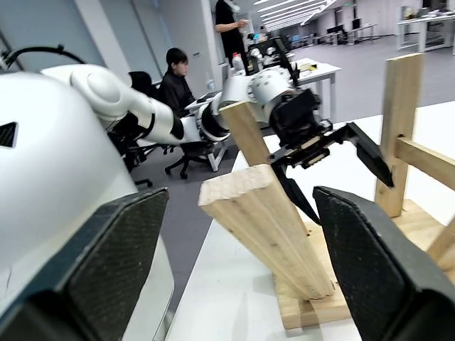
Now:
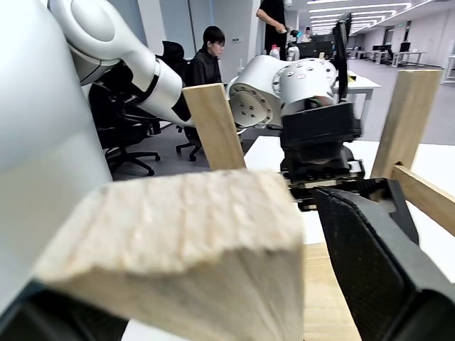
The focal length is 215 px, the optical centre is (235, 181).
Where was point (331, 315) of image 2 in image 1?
hidden
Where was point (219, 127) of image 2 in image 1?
moved
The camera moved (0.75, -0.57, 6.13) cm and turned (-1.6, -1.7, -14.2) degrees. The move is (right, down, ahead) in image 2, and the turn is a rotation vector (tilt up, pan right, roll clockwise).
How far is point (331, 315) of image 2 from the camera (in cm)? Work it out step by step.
In image 1: hidden, so can't triangulate
Depth ~ 24.6 cm
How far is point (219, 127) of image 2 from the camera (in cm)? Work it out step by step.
In image 1: it moved, so can't triangulate
Depth ~ 23.8 cm
